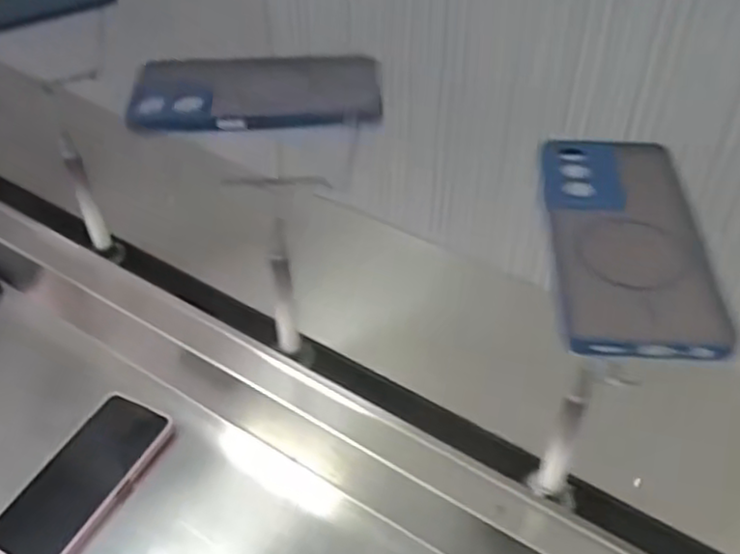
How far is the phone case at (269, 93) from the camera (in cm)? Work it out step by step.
Edges: (130, 98), (381, 89)
Physical size ≈ 16.8 cm
Apparent size = √((381 - 130)² + (98 - 89)²) = 251 px
Focal length ≈ 730 px
Depth = focal length · physical size / apparent size = 730 · 16.8 / 251 = 48.9 cm
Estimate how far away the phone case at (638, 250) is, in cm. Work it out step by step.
Edges: (635, 142), (635, 357)
Physical size ≈ 11.5 cm
Apparent size = 357 - 142 = 215 px
Depth = focal length · physical size / apparent size = 730 · 11.5 / 215 = 39.0 cm
